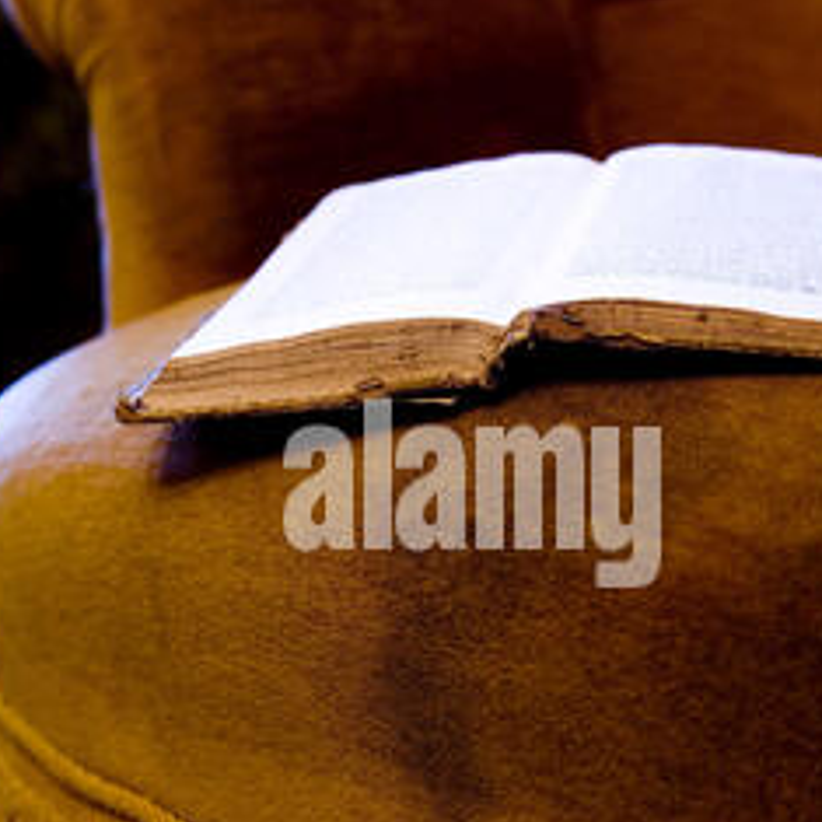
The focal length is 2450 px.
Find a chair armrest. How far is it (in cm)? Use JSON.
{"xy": [274, 40], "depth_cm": 98.1}
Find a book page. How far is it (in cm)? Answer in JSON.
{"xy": [407, 253], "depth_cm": 75.8}
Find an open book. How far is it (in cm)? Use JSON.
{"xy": [568, 274], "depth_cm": 70.7}
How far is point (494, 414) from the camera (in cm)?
69.4
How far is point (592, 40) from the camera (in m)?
1.150
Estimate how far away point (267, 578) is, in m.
0.711
